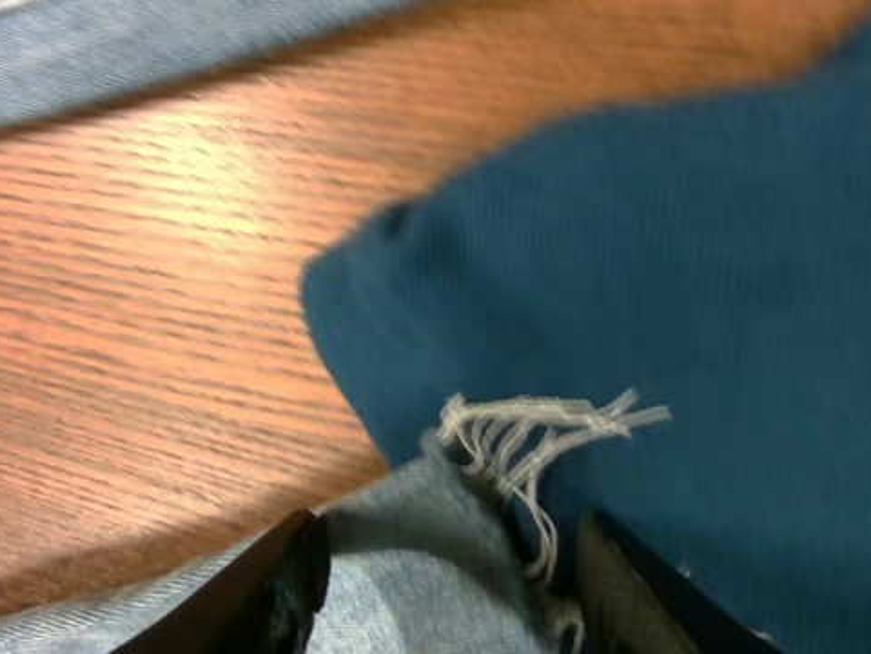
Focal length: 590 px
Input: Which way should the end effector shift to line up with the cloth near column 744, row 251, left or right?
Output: Right.
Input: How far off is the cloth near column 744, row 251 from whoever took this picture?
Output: About 3 in.
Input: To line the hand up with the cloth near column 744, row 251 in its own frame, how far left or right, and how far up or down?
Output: Right 2 in, up 2 in.
